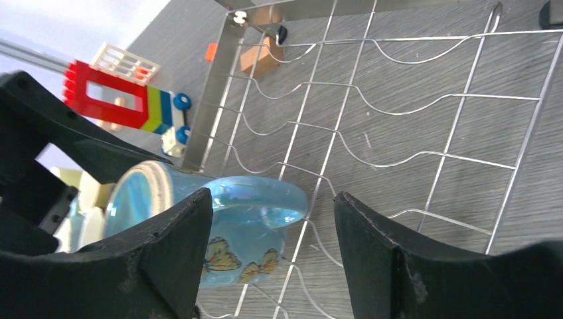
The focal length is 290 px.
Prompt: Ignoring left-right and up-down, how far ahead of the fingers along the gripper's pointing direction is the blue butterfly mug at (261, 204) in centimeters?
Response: 0.8 centimetres

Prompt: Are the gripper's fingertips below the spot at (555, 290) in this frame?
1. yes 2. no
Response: 2. no

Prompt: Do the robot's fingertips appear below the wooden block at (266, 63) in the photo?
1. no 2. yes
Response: 2. yes

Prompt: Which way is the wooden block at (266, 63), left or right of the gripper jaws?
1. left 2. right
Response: 1. left

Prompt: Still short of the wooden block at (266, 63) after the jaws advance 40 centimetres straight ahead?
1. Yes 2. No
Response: 2. No

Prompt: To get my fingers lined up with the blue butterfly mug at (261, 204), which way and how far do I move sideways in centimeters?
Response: left: 0.7 centimetres

